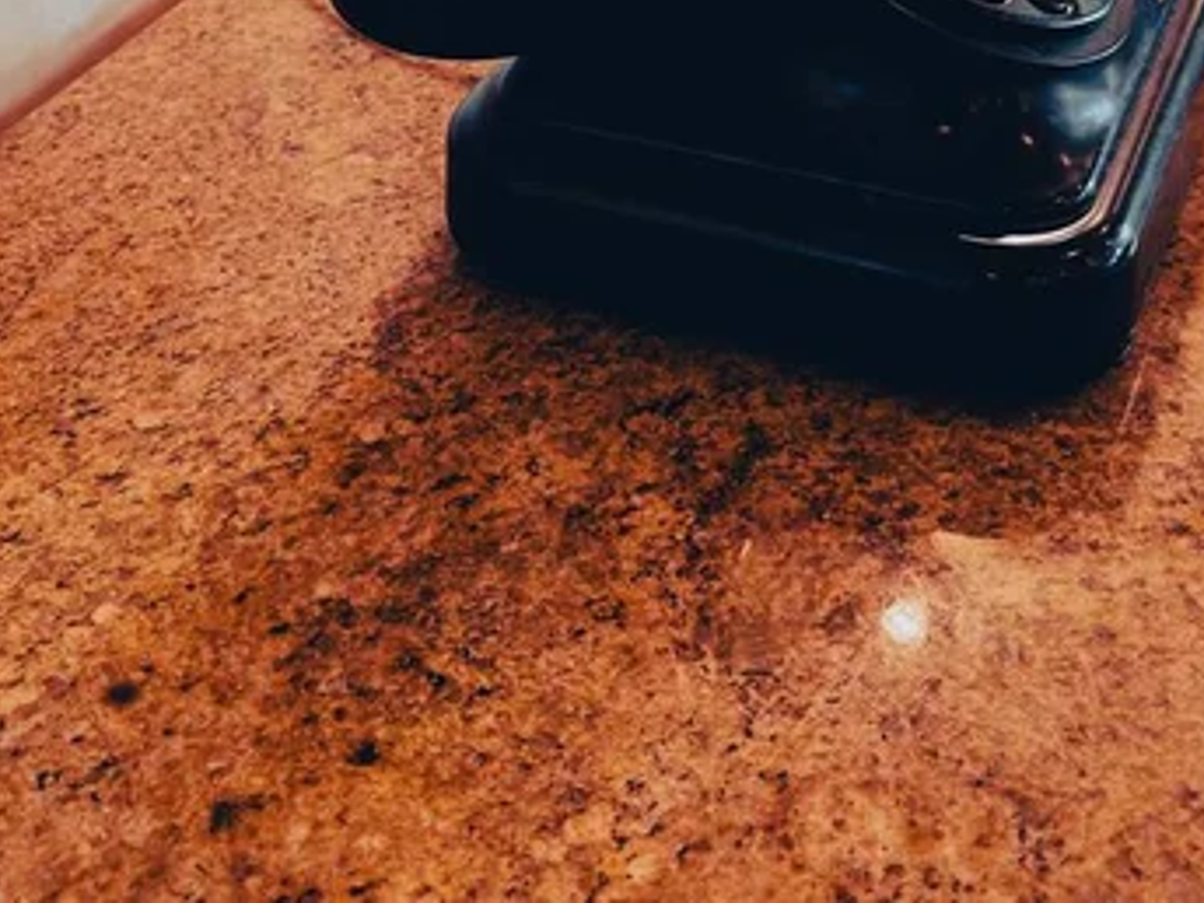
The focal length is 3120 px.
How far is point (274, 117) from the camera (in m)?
0.86
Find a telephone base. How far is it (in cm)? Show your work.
Location: (848, 194)
Opposite edges: (449, 194), (1184, 194)
Size in the image = 1184 - 449 = 735 px
Actual size ≈ 16.8 cm
Distance from the camera = focal length * actual size / size in the image = 3120 * 16.8 / 735 = 71.3 cm
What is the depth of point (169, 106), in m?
0.87
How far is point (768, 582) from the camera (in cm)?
66.8
